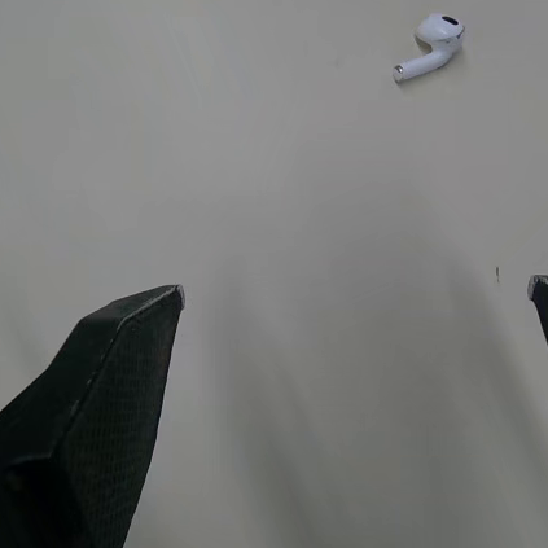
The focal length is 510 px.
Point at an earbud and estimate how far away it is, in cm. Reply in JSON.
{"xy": [442, 31], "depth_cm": 18.2}
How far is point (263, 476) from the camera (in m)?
0.161
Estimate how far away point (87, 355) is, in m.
0.067
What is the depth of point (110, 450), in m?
0.067
